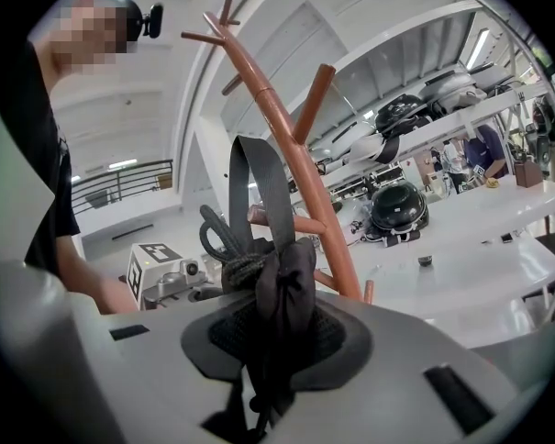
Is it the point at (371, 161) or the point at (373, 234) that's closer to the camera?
The point at (371, 161) is closest.
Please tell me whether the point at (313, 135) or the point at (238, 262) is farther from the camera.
The point at (313, 135) sits farther back.
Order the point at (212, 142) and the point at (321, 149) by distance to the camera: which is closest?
The point at (321, 149) sits closer.
